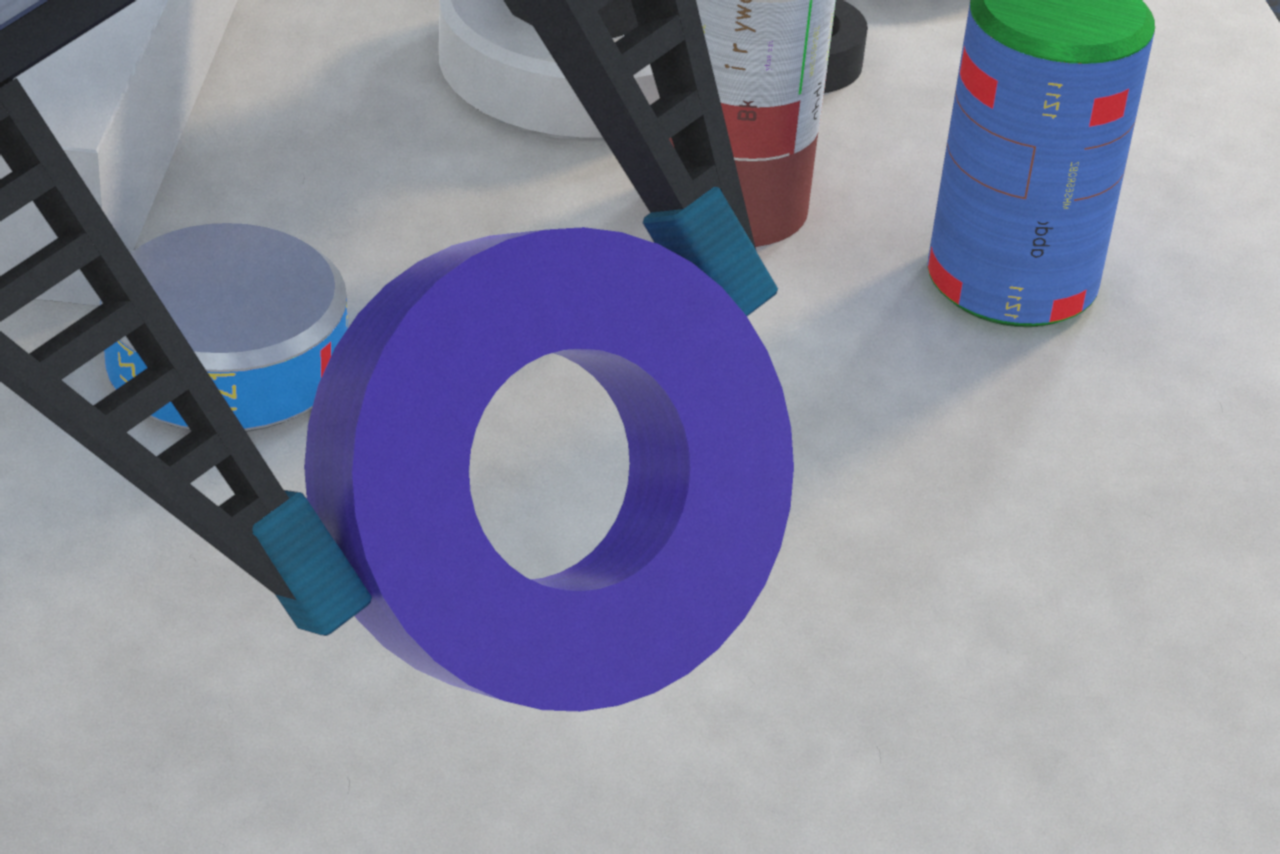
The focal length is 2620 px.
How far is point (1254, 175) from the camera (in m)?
1.076
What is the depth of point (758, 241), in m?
1.011
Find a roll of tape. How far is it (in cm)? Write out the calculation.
Position in the image: (671, 513)
Edges: (306, 488), (792, 454)
Size in pixels = √((792 - 306)² + (488 - 454)²) = 487 px
Physical size ≈ 6.6 cm
Depth = focal length × physical size / size in pixels = 2620 × 6.6 / 487 = 35.5 cm
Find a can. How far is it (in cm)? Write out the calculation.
Position in the image: (1037, 155)
Edges: (947, 142), (1124, 171)
Size in pixels = √((1124 - 947)² + (171 - 142)²) = 179 px
Physical size ≈ 6.5 cm
Depth = focal length × physical size / size in pixels = 2620 × 6.5 / 179 = 95.1 cm
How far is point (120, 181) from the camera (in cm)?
95.1
